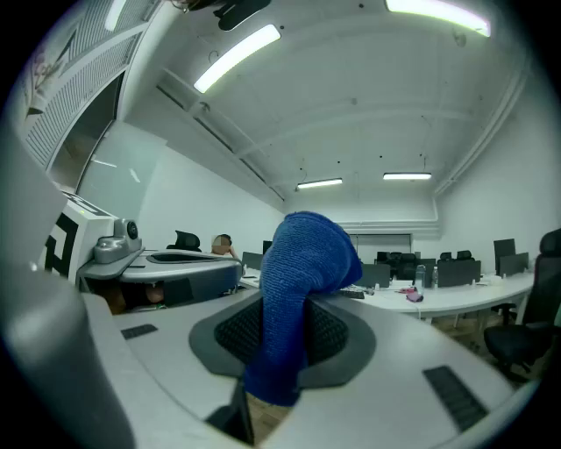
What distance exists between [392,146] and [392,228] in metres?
2.338

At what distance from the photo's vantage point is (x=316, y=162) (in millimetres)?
3253

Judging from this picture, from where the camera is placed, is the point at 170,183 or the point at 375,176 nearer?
the point at 170,183

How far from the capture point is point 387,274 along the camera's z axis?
1057 mm

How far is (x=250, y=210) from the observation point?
349.5 centimetres

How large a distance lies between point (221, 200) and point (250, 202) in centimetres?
93.0

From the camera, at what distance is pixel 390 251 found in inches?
132.99

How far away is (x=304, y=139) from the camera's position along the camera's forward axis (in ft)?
8.470

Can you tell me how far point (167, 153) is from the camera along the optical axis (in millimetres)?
1716

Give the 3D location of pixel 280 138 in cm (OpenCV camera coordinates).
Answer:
(-5.5, -179.5, 246.1)

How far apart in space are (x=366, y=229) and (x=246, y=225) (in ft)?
11.766

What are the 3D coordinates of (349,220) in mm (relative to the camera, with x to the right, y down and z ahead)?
(2099, -125, 3911)

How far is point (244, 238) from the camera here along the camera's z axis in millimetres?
3225

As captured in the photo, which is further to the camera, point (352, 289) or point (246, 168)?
point (246, 168)

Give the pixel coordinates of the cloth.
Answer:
[301,254]

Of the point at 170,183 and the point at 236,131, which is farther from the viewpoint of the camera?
the point at 236,131

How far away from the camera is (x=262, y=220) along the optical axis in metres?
3.898

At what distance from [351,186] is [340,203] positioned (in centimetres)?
68.0
